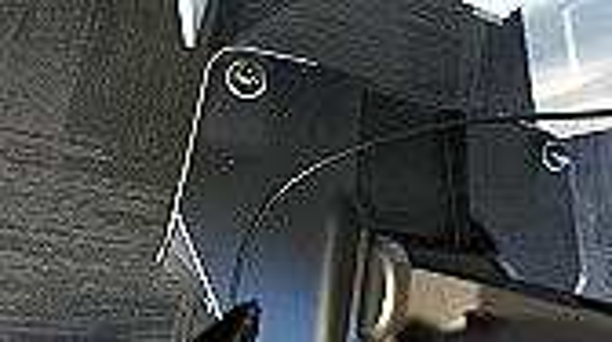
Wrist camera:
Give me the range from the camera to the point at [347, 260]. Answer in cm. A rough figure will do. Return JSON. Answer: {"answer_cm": 41}
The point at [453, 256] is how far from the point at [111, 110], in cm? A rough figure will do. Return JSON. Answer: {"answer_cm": 64}
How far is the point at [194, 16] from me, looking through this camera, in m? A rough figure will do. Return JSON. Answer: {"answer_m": 0.55}
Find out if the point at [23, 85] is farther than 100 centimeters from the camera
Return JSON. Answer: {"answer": false}
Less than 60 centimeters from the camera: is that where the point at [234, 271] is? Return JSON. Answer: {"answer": true}
